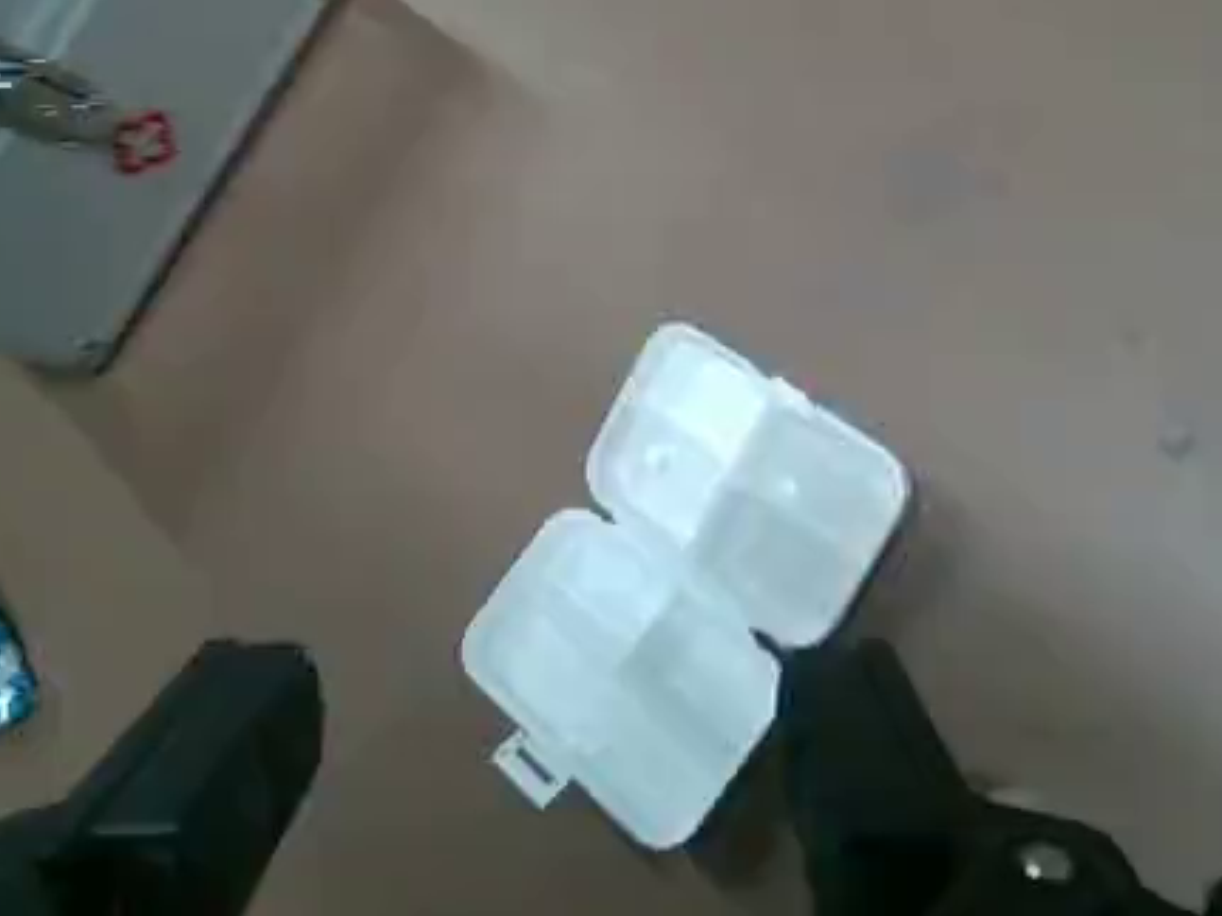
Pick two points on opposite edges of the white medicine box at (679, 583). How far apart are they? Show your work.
Actual size ≈ 16.3 cm
Edges: (540, 805), (800, 392)
Size in the image = √((800 - 540)² + (805 - 392)²) = 488 px
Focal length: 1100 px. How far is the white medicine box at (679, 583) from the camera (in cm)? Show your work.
Distance from the camera = focal length · actual size / size in the image = 1100 · 16.3 / 488 = 36.7 cm
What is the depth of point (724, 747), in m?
0.365
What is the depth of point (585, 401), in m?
0.436
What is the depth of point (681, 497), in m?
0.393
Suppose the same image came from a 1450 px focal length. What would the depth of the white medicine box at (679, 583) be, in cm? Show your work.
Distance from the camera = focal length · actual size / size in the image = 1450 · 16.3 / 488 = 48.4 cm
